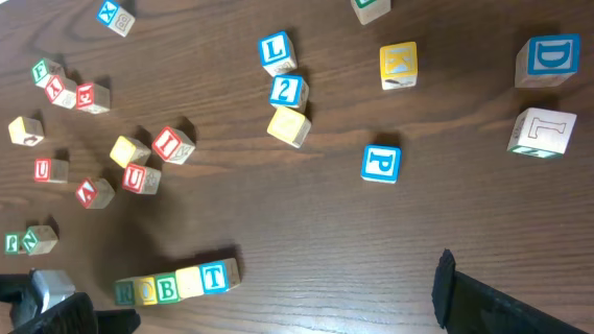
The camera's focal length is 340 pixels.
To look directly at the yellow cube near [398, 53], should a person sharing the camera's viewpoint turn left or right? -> right
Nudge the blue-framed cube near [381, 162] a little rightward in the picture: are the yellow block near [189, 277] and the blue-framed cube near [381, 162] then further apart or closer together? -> further apart
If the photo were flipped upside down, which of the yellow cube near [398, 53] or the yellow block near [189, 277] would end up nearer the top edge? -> the yellow block
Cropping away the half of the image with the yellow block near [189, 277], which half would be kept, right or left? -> right
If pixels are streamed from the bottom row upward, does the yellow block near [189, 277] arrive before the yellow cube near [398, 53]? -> yes
